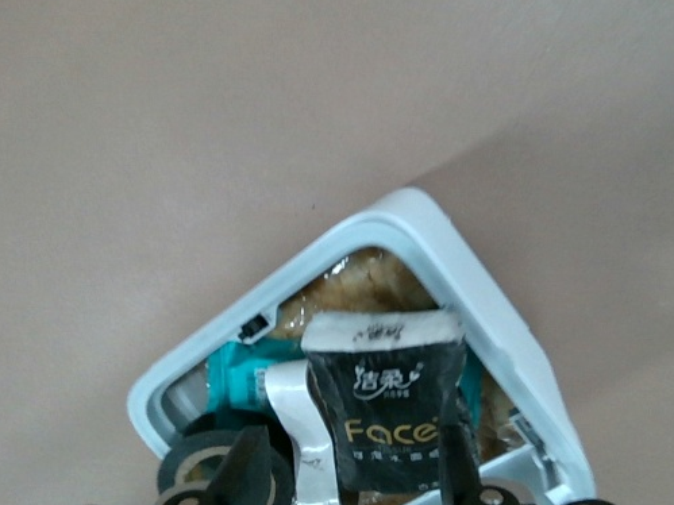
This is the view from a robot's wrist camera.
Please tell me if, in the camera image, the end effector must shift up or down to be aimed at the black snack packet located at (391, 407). Up
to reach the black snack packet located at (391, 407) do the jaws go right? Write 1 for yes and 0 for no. 1
